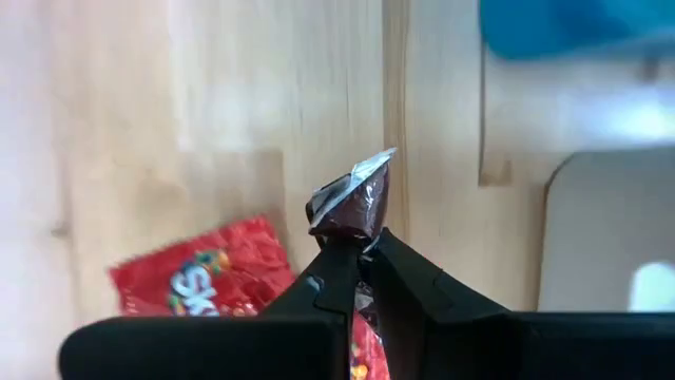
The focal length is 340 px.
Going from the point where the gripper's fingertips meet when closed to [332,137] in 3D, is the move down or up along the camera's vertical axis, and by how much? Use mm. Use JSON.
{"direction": "up", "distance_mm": 40}

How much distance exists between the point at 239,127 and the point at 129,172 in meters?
0.049

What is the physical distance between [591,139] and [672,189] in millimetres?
48

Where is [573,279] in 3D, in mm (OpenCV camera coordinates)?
(114, 44, 163)

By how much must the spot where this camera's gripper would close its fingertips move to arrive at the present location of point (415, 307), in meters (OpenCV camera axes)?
(0.005, 0.005, -0.043)

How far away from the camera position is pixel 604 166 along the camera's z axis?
0.159 meters

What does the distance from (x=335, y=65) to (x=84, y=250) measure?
0.130 metres

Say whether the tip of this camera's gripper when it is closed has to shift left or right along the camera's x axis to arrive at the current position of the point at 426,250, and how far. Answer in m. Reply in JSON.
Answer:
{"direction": "right", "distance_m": 0.031}

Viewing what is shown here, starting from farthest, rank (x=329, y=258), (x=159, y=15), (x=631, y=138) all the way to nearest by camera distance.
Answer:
(x=631, y=138), (x=159, y=15), (x=329, y=258)

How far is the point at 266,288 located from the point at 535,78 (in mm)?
150

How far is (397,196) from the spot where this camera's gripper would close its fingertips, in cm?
4.9

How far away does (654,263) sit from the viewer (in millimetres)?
167

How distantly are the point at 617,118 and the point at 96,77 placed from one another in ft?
0.746

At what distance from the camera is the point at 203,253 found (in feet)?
0.472

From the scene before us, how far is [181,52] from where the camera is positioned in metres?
0.136

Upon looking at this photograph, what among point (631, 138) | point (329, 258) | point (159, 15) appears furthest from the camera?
point (631, 138)

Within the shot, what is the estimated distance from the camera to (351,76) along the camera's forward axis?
144 mm

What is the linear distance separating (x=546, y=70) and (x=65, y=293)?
0.755ft

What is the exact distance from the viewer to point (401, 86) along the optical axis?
0.147 m

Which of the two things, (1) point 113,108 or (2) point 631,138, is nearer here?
(1) point 113,108

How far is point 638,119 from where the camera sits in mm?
159

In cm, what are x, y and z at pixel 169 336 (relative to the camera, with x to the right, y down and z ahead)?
(-1.7, 1.5, 3.4)

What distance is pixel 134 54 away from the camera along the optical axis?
0.441 feet

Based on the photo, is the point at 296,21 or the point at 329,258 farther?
the point at 296,21

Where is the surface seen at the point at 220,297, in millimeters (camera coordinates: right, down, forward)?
(-47, 45, 141)

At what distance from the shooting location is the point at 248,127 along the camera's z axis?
14.2 cm

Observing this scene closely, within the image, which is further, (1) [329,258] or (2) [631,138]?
(2) [631,138]
